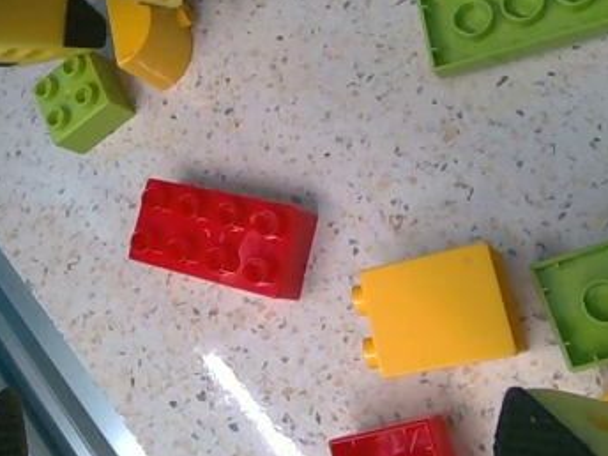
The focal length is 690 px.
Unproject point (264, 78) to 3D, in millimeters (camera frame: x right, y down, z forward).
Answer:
(-16, -59, 267)

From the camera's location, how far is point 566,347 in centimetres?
20.6

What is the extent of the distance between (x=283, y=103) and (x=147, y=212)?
0.217 ft

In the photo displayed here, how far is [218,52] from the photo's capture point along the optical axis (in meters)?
0.28

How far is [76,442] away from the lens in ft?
0.92

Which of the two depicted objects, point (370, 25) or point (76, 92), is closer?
point (370, 25)

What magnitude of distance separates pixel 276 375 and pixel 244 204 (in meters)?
0.06

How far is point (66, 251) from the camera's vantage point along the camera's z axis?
0.957ft

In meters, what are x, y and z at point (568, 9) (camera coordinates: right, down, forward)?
(0.083, -0.069, 0.219)

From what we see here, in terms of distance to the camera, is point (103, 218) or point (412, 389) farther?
point (103, 218)

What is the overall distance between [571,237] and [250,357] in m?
0.12

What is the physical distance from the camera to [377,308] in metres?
0.21

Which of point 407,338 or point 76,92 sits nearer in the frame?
point 407,338

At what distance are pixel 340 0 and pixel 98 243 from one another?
13.9 centimetres

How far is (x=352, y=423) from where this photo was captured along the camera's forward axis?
0.24 meters

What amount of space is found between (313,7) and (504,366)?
0.477 feet

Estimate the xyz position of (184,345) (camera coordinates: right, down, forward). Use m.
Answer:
(-0.045, 0.044, 0.264)

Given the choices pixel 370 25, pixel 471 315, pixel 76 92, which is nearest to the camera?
pixel 471 315

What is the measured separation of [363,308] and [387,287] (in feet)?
0.04

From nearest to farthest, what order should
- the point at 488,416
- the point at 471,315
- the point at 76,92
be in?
the point at 471,315, the point at 488,416, the point at 76,92

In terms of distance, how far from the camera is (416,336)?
0.660ft

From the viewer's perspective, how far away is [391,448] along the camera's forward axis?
21.1cm

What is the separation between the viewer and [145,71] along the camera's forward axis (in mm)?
267
